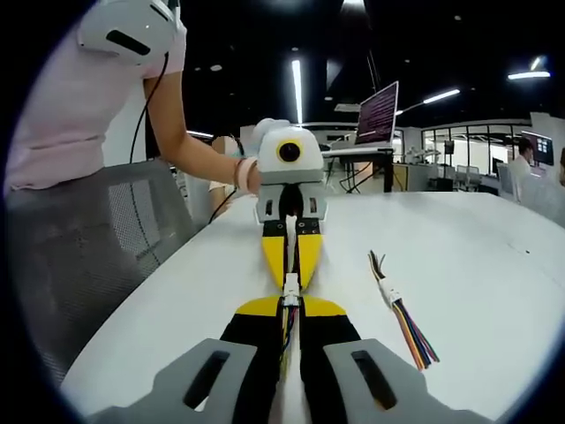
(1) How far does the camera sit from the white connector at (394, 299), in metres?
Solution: 0.12
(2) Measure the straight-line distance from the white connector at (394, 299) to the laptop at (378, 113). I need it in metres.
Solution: 0.67
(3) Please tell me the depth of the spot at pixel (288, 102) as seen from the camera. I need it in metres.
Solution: 4.15
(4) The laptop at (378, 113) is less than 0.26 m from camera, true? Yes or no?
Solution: No.
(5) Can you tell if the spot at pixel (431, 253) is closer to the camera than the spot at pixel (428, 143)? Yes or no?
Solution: Yes.
